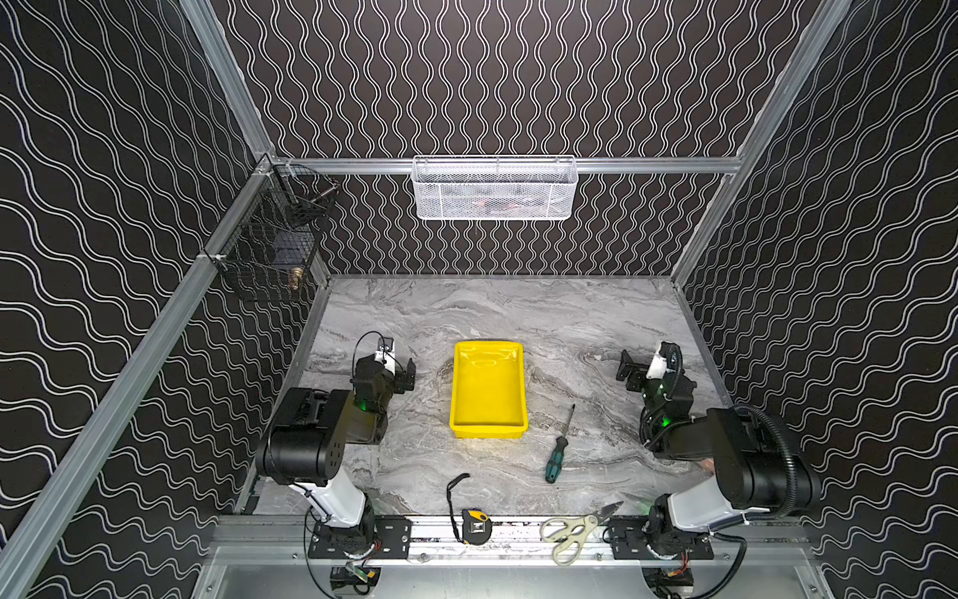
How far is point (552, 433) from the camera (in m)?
0.903
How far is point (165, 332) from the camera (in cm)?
60.5
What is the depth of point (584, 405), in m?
0.953
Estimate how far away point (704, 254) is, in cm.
113.9
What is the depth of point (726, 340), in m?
1.028
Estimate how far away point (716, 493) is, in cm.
53.5
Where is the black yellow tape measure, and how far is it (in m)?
(477, 525), 0.747 m
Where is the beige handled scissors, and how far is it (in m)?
(568, 534), 0.760 m
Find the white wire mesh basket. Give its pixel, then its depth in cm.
(490, 180), 60.6 cm
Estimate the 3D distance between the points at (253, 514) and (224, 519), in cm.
5.5
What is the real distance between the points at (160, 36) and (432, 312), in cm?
79.5
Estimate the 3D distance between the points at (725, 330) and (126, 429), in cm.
128.8
